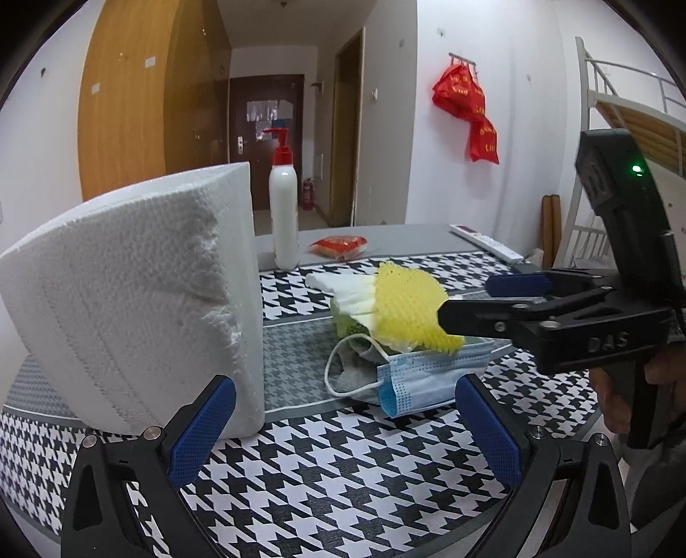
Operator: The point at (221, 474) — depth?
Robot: 0.132 m.
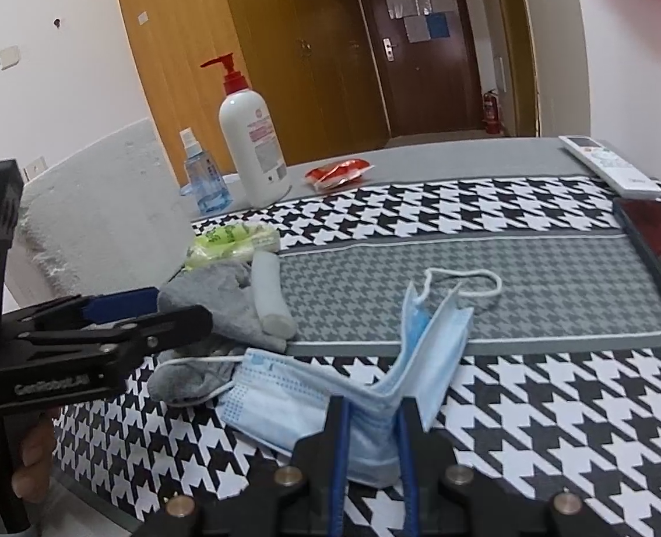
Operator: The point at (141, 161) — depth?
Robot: 0.306 m.
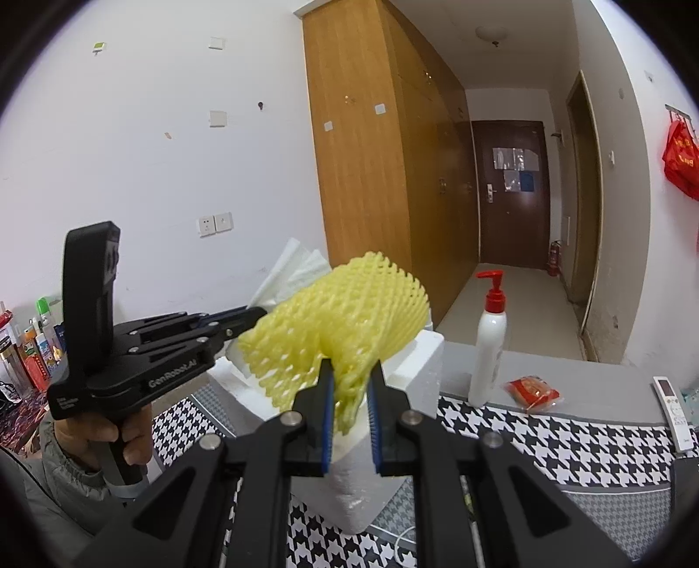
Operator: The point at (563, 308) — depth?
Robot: 1.986 m.
